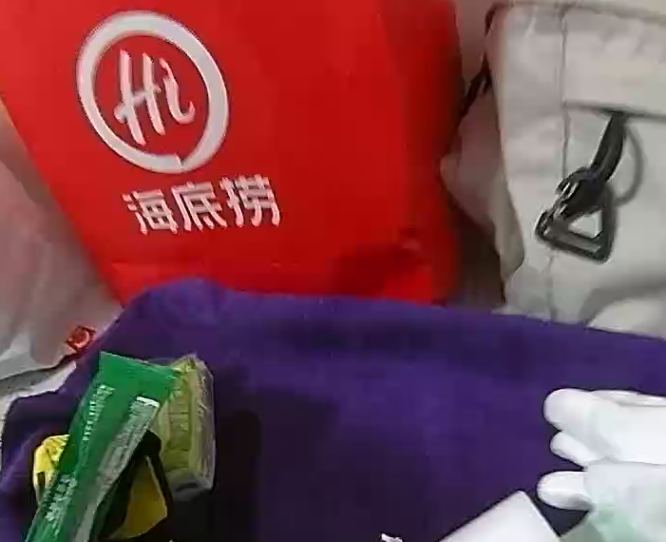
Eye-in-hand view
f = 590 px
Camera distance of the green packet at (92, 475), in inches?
about 8.6 inches
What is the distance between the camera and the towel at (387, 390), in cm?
about 28.2 centimetres
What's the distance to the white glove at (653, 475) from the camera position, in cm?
about 15.9 centimetres
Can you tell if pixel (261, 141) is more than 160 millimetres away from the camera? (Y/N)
Y
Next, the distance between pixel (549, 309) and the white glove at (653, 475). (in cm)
about 11.2 centimetres
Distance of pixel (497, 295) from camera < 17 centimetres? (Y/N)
N
